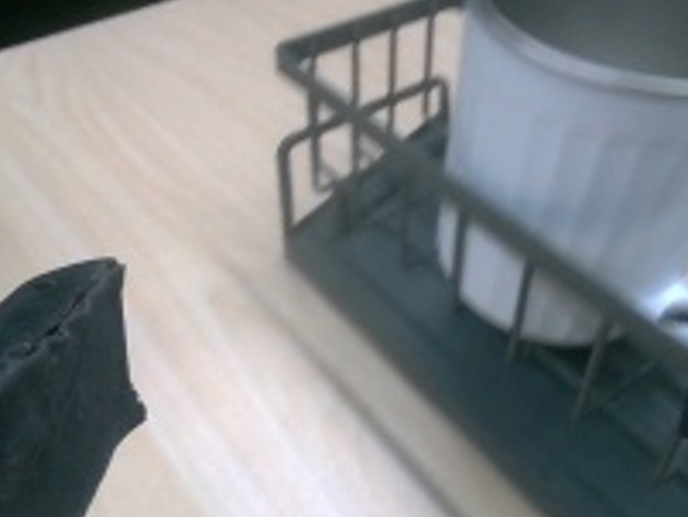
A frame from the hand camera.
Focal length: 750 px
From where the picture was taken, pixel 251,66 is about 46.6 centimetres away.
The range from the camera to the mug located at 610,128 is 17.1 centimetres.
The distance of the mug located at 610,128 from pixel 251,66 is about 33.1 centimetres.
The camera is separated from pixel 652,207 by 18.6 centimetres.
